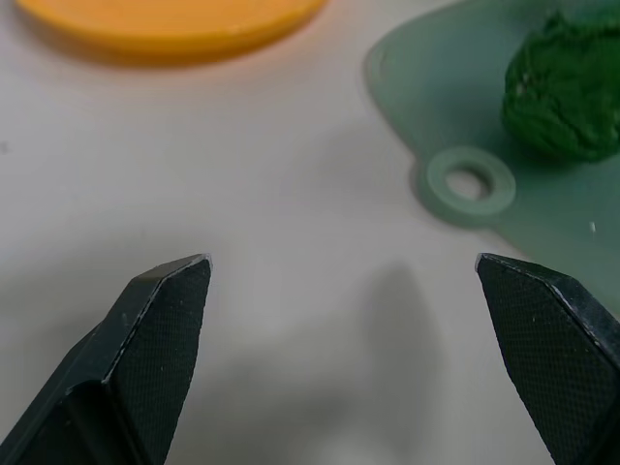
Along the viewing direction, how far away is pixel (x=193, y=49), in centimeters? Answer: 19.3 cm
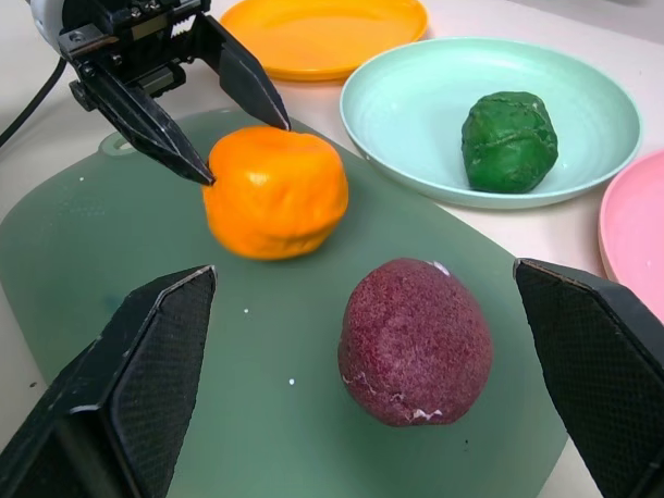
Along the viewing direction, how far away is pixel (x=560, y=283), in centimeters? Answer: 8.2 cm
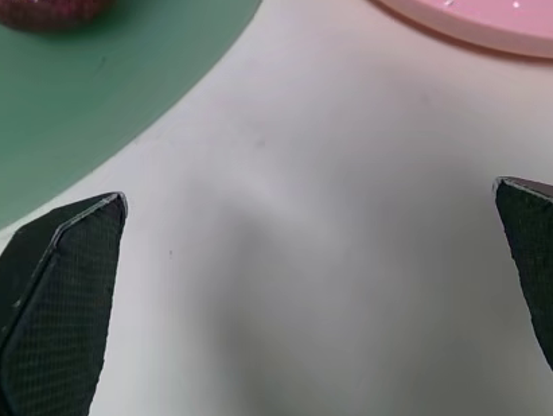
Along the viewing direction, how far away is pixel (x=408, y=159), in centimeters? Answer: 17.1 cm
